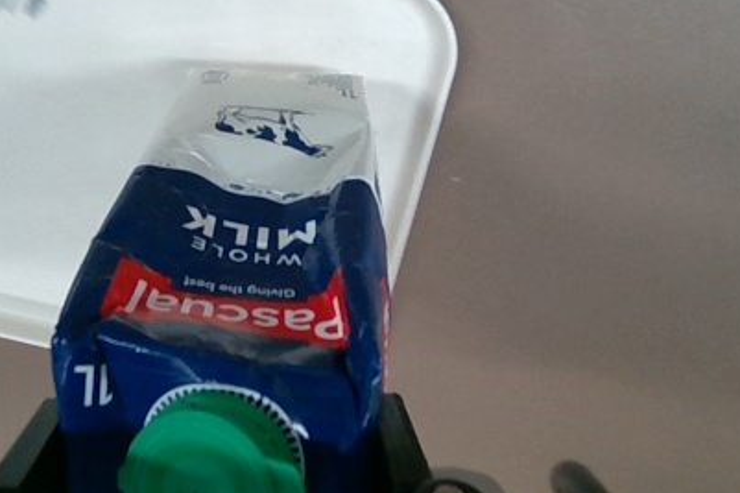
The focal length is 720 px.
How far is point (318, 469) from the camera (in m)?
0.12
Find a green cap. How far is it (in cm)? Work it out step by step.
Location: (213, 484)
Edges: (120, 484), (303, 484)
Apparent size = 303 - 120 = 183 px
Actual size: about 3.1 cm
Distance = focal length * actual size / apparent size = 720 * 3.1 / 183 = 12.2 cm
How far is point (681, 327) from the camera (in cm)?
36.1
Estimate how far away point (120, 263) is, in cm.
14.6
